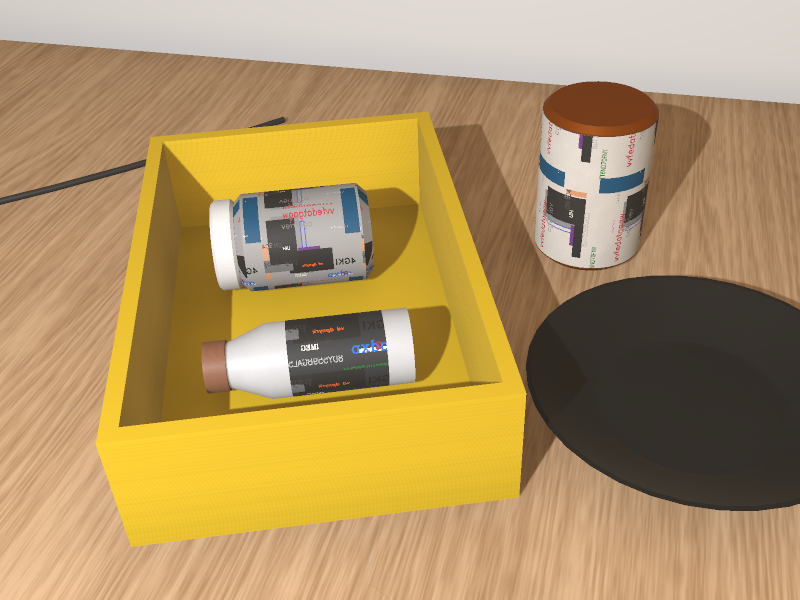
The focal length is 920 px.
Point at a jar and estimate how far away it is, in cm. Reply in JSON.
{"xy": [292, 237], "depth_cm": 58.2}
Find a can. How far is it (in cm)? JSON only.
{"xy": [594, 173], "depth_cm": 58.2}
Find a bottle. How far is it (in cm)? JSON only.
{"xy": [314, 355], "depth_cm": 51.3}
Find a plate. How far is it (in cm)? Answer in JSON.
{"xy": [676, 389], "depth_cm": 53.2}
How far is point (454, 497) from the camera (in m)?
0.472
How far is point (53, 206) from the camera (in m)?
0.726
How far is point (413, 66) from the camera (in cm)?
89.7
